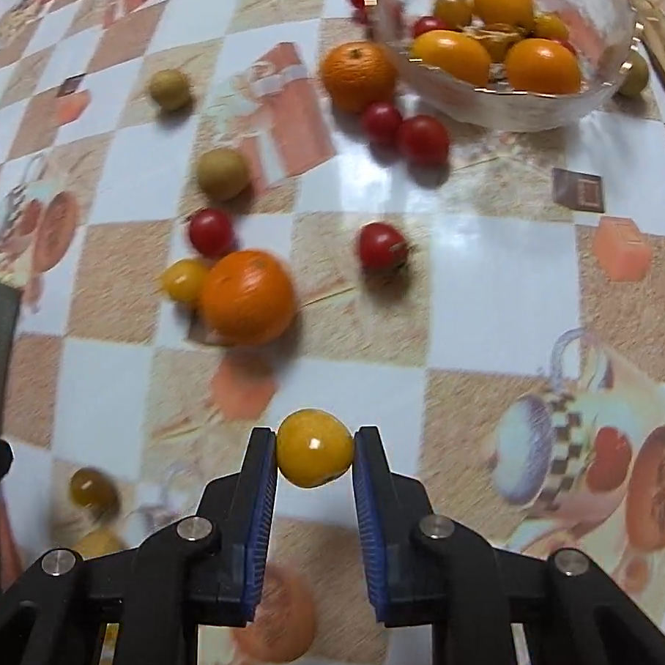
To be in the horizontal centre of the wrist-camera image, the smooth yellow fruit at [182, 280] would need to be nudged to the right.
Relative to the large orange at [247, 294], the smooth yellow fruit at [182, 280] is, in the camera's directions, 33 millimetres to the left, 8 millimetres up and 26 millimetres forward.
